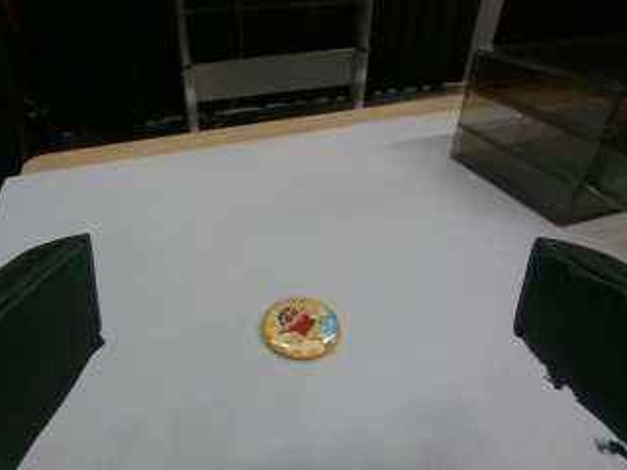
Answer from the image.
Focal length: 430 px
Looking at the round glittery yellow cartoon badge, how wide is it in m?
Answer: about 0.043 m
